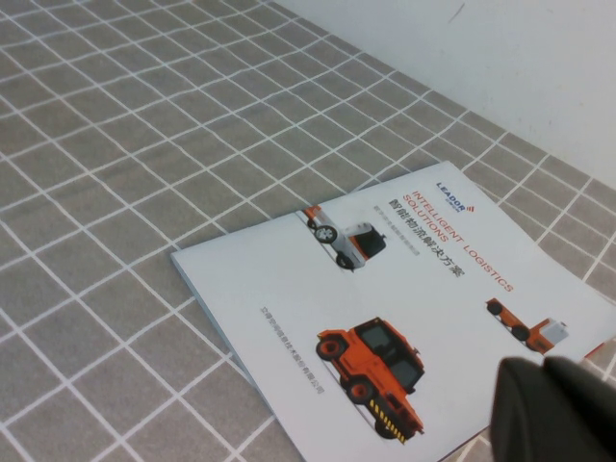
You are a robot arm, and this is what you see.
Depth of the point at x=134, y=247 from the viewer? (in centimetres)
40.7 centimetres
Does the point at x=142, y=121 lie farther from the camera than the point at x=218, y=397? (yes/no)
yes
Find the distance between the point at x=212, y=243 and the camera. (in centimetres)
42.7 centimetres
